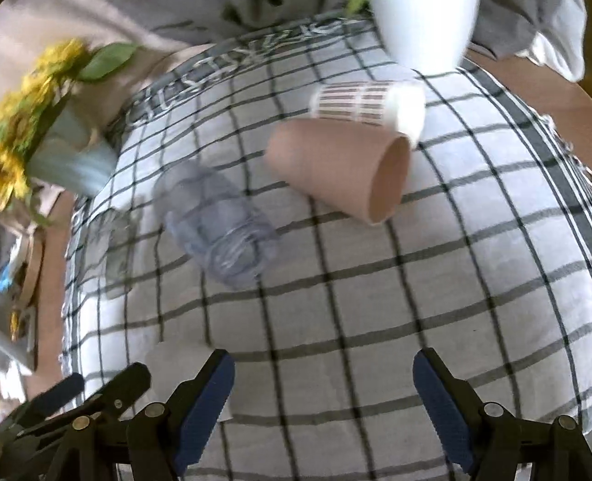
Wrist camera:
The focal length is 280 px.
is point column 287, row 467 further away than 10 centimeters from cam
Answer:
yes
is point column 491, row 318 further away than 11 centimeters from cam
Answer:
yes
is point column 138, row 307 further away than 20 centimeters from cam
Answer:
yes
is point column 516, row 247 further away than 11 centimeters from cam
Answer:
yes
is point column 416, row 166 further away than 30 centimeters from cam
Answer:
no
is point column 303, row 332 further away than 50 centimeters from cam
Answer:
no
